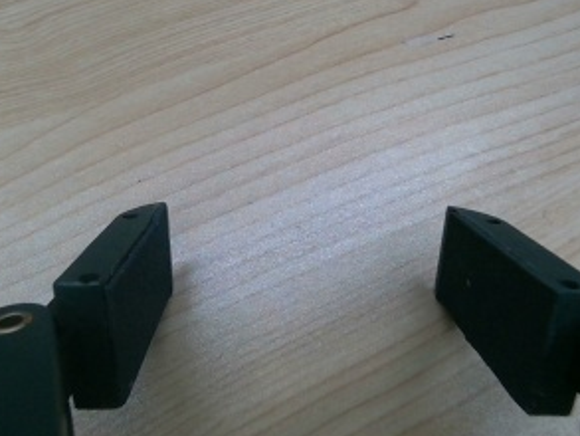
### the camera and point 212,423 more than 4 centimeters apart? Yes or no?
Yes.

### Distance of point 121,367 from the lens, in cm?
The depth is 6.9 centimeters.

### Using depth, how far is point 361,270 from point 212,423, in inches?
Around 2.0 inches, point to point.

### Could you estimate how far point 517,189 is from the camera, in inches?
About 5.0 inches.

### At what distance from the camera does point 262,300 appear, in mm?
Its depth is about 108 millimeters.

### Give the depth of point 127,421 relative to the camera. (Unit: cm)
Approximately 9.4 centimeters.

